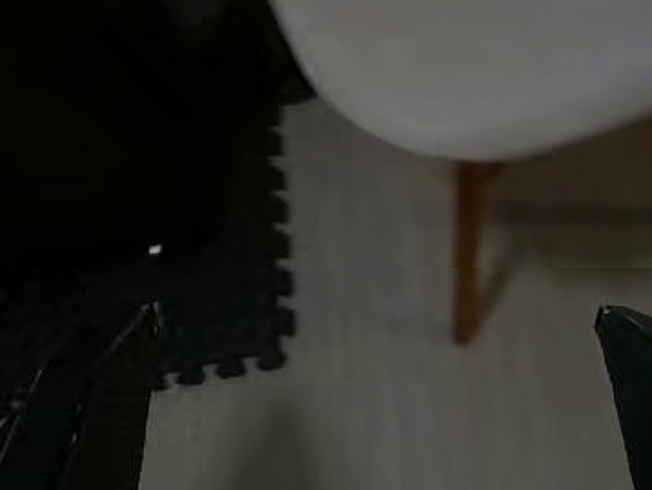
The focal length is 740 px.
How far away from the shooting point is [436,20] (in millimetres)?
519

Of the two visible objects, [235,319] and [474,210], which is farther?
[235,319]

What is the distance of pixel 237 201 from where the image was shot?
1003 mm

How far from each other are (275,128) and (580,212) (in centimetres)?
43.5

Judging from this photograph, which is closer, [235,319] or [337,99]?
[337,99]

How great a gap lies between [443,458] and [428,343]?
12.9 cm

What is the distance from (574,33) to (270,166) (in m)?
0.597

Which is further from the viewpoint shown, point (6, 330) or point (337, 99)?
point (6, 330)

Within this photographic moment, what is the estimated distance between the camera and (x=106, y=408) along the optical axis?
8.5 cm

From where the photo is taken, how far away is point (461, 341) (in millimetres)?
839

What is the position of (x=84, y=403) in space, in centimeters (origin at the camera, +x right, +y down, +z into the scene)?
(-2.6, 1.7, 8.0)

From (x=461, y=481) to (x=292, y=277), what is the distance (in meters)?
0.323

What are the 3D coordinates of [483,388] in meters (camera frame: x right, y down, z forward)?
(0.171, 0.155, 0.809)

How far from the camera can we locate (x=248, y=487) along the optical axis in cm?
83.8

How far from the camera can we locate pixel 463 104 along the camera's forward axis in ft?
1.571

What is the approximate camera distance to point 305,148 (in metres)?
1.040

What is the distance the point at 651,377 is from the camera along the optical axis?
9.8cm

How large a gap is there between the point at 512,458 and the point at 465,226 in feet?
0.820

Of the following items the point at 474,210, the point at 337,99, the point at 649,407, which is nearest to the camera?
the point at 649,407

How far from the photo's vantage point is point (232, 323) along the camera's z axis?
3.012ft

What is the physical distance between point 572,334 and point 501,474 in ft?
0.561

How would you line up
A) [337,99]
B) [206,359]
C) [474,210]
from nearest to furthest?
[337,99] < [474,210] < [206,359]

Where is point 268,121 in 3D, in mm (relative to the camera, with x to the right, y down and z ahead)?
(-83, -180, 1061)
